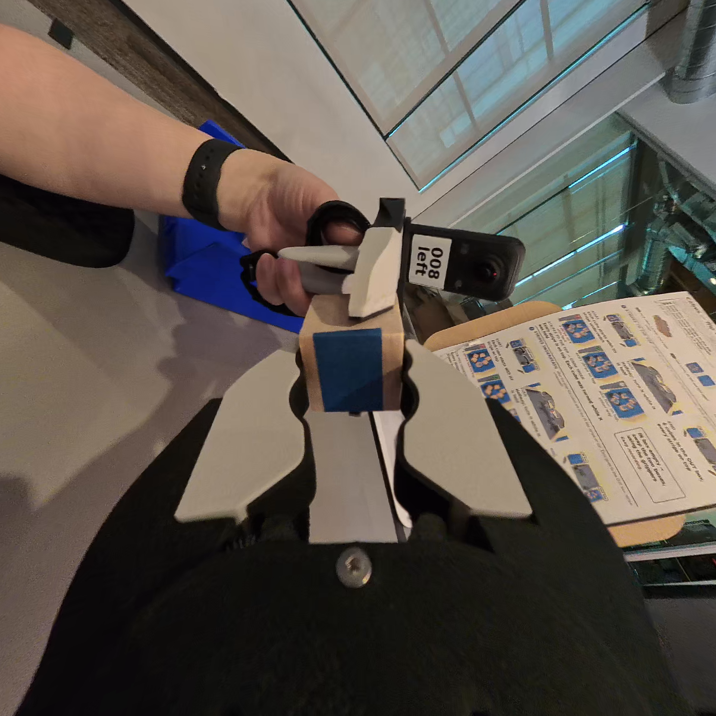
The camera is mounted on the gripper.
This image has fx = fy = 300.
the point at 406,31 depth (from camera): 7.0 feet
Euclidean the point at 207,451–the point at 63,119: 0.9 feet
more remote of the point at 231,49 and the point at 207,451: The point at 231,49
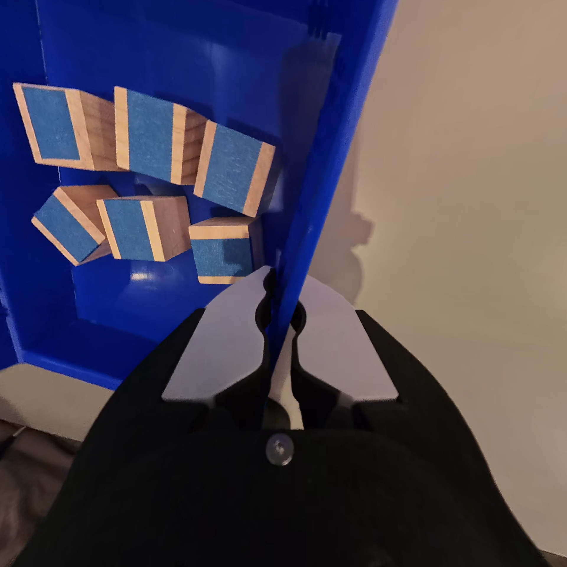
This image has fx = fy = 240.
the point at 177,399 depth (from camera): 0.2 feet
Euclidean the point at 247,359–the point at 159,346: 0.1 feet
